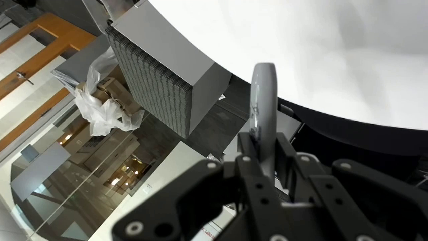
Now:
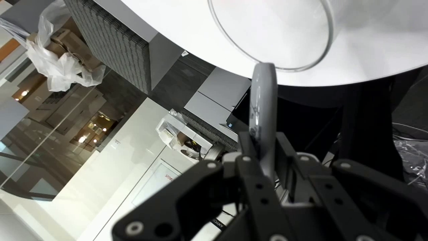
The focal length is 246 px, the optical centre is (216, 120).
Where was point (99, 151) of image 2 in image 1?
[131, 195]
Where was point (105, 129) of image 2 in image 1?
[137, 172]
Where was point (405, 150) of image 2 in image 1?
out of view
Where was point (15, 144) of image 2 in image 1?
[54, 186]
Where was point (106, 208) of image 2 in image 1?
out of view
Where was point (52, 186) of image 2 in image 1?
[84, 231]
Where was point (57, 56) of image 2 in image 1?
[101, 102]
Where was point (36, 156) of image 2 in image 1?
[71, 199]
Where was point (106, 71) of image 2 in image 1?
[144, 116]
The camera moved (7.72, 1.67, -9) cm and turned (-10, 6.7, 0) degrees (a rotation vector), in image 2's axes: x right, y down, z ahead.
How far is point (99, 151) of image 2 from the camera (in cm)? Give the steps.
Match in image 1: (131, 195)
Lens distortion: small
With the camera's turn undone = (131, 195) rotated by (10, -6.7, 0) degrees = (101, 152)
Parallax in x = 101 - 99 = 2 px, too small to triangulate
Depth ~ 402.9 cm
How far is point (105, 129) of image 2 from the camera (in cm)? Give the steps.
Match in image 1: (137, 172)
Lens distortion: small
With the camera's turn undone = (137, 172) rotated by (10, -6.7, 0) degrees = (106, 130)
Parallax in x = 106 - 105 = 1 px, too small to triangulate
Depth ~ 426.3 cm
